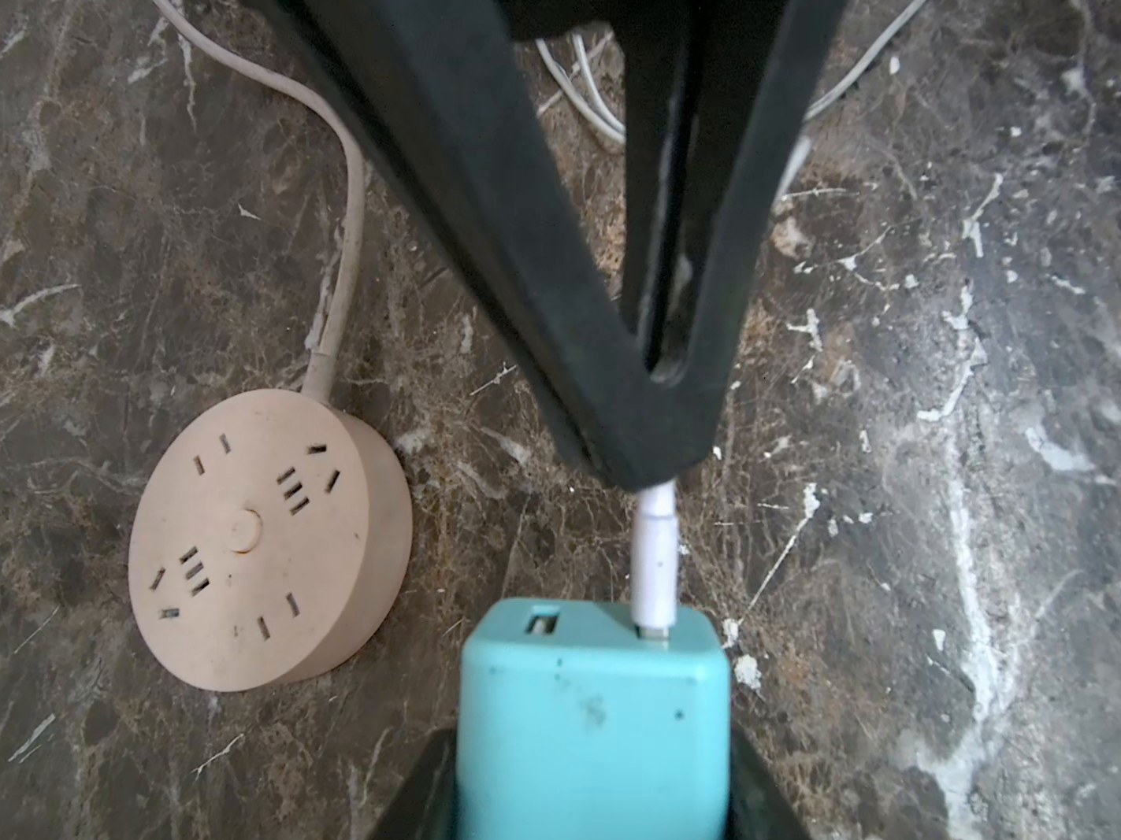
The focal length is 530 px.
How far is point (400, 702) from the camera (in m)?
0.193
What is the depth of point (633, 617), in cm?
8.2
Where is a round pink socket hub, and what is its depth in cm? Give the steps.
Location: (262, 545)
Opposite edges: (237, 394), (298, 680)
Size in the image = sqrt((298 - 237)^2 + (680 - 394)^2) = 292 px
Actual size: about 10.2 cm
Depth = focal length * actual size / size in the image = 530 * 10.2 / 292 = 18.5 cm
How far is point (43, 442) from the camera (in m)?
0.260
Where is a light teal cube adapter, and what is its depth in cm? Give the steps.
Location: (593, 691)
Opposite edges: (456, 761), (729, 767)
Size in the image = sqrt((729 - 456)^2 + (767 - 761)^2) = 273 px
Actual size: about 3.9 cm
Depth = focal length * actual size / size in the image = 530 * 3.9 / 273 = 7.6 cm
